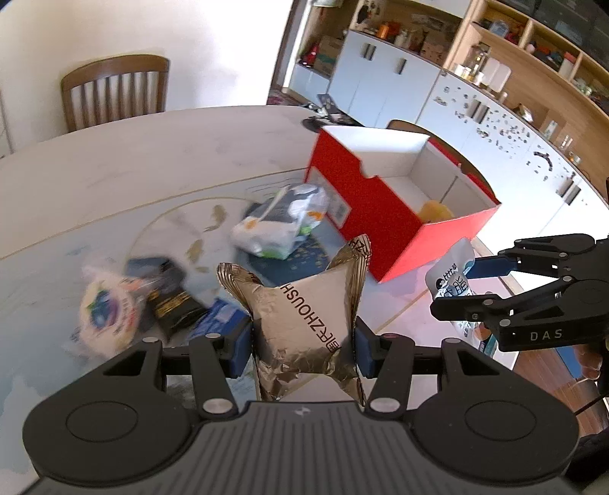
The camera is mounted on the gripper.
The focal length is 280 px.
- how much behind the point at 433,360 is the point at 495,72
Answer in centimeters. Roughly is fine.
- Measured from the camera, the point at 495,72 sits behind the point at 433,360 by 135 cm.
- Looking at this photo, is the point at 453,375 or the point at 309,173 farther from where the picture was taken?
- Ranking the point at 453,375 and the point at 309,173 by depth, the farther comes out as the point at 309,173.
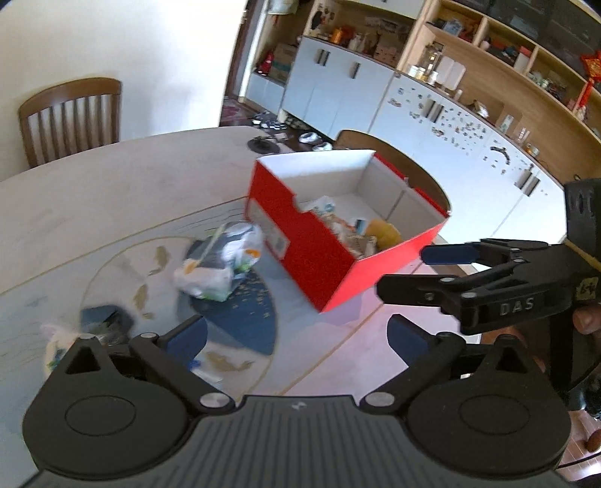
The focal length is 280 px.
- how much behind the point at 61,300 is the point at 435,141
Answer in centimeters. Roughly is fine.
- Measured from the camera, the point at 435,141 sits behind the point at 61,300 by 144 cm.
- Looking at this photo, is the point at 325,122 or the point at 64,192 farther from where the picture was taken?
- Ranking the point at 325,122 and the point at 64,192 by depth, the farther comes out as the point at 325,122.
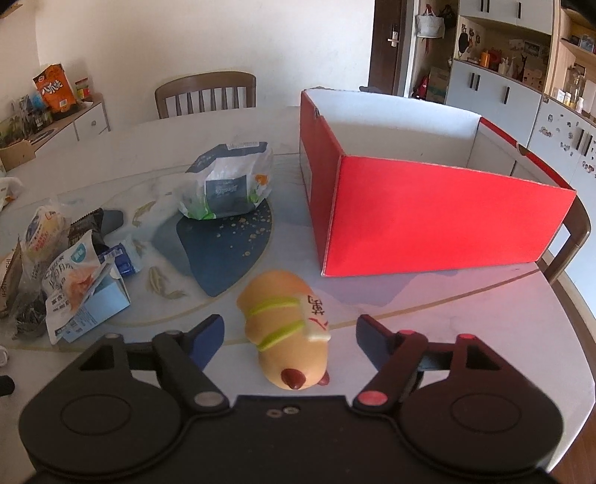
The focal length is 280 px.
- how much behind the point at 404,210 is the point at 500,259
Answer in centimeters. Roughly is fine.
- Measured from the camera, the point at 500,259 sits behind the point at 404,210 by 5 cm.
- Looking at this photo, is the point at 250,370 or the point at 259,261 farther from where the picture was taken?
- Ranking the point at 250,370 and the point at 259,261 by depth, the farther comes out as the point at 259,261.
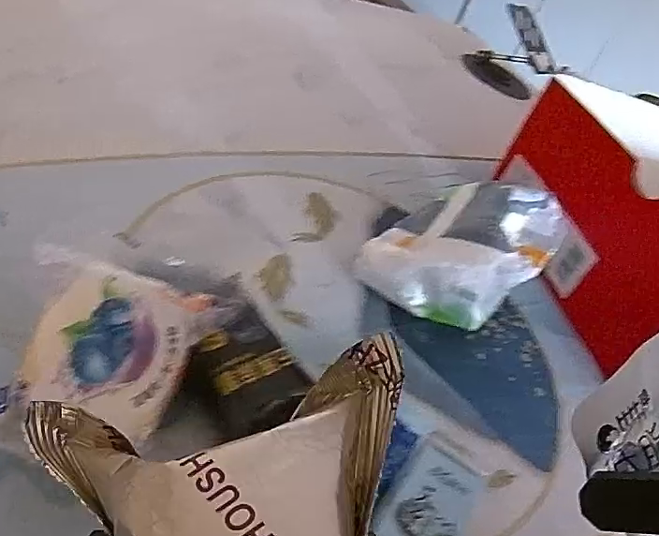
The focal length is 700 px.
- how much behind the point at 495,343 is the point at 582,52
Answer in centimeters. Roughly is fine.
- Measured from the camera, the point at 582,52 sits behind the point at 495,343 by 191 cm.
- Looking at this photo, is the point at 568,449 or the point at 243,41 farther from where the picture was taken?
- Ranking the point at 568,449 and the point at 243,41 by depth, the farther comes out as the point at 243,41.
